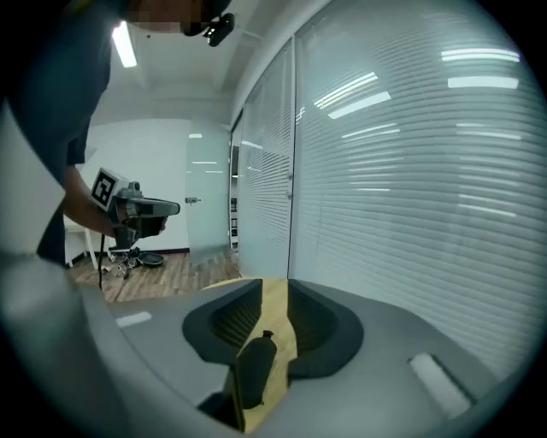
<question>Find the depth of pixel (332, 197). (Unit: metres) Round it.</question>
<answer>0.42 m</answer>
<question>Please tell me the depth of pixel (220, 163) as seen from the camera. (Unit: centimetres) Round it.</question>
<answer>182 cm</answer>
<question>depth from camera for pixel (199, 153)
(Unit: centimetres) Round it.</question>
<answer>165 cm</answer>
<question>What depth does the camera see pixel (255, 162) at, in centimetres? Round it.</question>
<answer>102 cm</answer>
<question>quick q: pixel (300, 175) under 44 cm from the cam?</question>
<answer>no</answer>
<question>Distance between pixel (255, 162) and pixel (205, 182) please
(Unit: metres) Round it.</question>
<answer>1.15 m</answer>
